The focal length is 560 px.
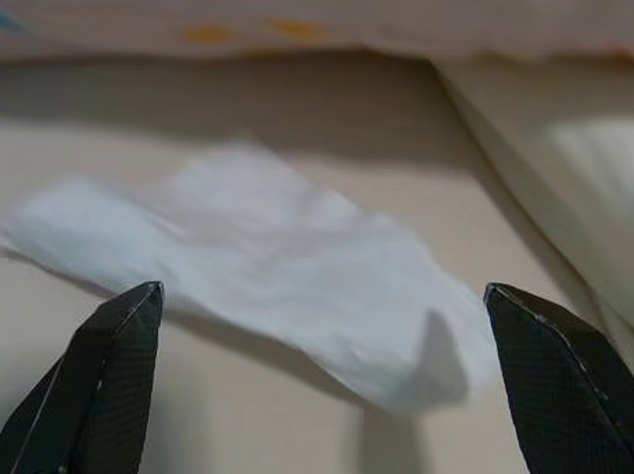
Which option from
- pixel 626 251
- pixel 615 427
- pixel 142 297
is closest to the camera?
pixel 615 427

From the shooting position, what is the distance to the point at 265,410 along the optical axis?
14.1 cm

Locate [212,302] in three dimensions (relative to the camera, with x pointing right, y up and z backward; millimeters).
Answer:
(-27, -17, -146)

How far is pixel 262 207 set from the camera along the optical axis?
6.46 inches

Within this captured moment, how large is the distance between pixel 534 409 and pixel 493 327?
0.022 m

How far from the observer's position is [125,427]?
82 millimetres

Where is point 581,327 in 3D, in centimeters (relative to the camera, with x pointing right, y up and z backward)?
(4.0, -1.4, -8.9)

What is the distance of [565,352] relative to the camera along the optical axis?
85mm

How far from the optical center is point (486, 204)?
191 mm

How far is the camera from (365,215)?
0.556 feet

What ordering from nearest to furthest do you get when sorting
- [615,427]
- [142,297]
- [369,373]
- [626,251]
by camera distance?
[615,427], [142,297], [369,373], [626,251]

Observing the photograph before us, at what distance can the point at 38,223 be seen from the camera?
0.151 m

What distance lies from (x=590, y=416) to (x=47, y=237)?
0.436 ft

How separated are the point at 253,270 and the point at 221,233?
0.015 m

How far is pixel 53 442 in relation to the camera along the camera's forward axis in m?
0.067

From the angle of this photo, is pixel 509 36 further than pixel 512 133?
No

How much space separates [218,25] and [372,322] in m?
0.089

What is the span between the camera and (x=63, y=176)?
0.529ft

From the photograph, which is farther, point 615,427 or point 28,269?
point 28,269

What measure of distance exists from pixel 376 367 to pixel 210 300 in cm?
4.6

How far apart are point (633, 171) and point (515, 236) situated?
3.8cm

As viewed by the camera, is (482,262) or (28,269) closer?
(28,269)

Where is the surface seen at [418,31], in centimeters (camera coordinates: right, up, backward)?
(2.6, 5.3, -14.9)
